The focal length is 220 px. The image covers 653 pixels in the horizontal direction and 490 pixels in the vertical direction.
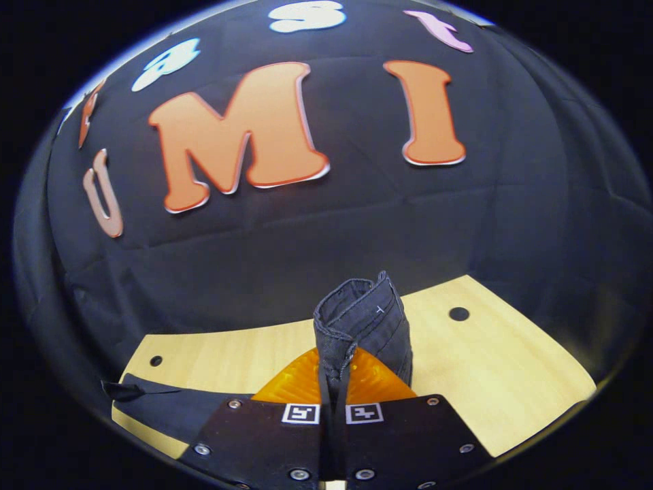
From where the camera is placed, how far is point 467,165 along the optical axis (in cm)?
42.2

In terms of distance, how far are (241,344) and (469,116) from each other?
0.878 m

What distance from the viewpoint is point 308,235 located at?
0.453 metres

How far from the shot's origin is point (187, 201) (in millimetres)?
387

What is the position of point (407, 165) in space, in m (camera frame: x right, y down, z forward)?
(0.172, -0.194, 0.414)

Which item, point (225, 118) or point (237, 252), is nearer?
point (225, 118)

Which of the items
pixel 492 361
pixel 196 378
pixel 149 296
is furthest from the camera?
pixel 149 296

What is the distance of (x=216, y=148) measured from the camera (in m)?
0.355

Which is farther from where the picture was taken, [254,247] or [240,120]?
[254,247]

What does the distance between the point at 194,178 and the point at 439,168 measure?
1.751ft

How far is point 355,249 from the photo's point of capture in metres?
0.482

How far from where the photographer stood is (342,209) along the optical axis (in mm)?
442

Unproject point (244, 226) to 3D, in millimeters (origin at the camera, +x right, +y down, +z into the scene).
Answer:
(-170, -44, 428)

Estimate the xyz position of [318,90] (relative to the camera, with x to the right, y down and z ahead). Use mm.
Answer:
(-18, -352, 331)

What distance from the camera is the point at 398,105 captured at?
0.351 meters

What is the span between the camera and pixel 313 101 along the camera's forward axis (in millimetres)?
342

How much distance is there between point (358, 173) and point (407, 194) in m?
0.123

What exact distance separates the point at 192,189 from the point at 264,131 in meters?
0.198

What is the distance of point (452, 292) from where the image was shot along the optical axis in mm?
527

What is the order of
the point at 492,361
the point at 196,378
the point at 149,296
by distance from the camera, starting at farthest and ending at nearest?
the point at 149,296 → the point at 196,378 → the point at 492,361

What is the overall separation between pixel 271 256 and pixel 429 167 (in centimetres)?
41.6

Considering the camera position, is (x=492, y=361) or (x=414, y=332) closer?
(x=492, y=361)

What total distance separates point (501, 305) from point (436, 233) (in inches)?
11.50
